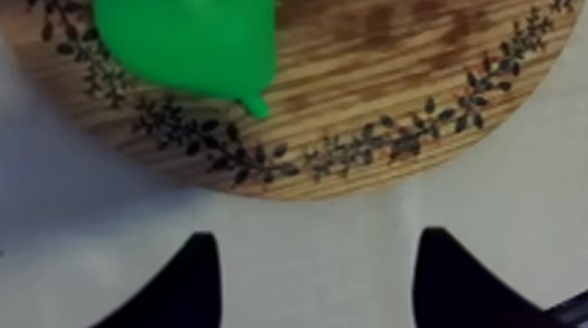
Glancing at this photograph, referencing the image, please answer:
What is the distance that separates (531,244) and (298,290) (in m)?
0.152

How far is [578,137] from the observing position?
0.320 meters

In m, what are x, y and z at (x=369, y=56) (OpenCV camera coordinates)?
(0.037, -0.052, 0.269)

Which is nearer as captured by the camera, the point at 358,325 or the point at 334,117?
the point at 334,117

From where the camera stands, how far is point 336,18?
262 millimetres

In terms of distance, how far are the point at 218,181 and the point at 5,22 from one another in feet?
0.414

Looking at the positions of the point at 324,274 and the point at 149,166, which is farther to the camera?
the point at 324,274

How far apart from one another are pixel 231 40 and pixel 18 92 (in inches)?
4.30

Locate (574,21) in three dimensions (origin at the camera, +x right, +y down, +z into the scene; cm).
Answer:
(15.6, -7.9, 28.0)

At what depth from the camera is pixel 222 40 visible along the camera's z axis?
0.693ft

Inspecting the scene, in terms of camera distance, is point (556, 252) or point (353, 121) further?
point (556, 252)

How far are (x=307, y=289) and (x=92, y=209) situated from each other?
4.74 inches

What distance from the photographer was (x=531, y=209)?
32.5cm

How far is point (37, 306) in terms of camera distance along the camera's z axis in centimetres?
26.8

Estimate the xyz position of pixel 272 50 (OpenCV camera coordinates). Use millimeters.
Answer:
(-9, -48, 237)

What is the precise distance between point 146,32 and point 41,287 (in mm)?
149

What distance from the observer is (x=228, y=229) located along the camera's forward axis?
28.2 centimetres

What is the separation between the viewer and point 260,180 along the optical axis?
27.3 centimetres

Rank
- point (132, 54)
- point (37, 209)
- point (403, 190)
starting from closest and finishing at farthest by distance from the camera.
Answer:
point (132, 54), point (37, 209), point (403, 190)

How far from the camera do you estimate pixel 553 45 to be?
0.280m

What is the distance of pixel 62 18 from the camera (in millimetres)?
233

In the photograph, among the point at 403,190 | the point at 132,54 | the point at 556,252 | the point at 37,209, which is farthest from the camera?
the point at 556,252

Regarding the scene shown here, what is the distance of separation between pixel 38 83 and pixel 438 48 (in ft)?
0.639
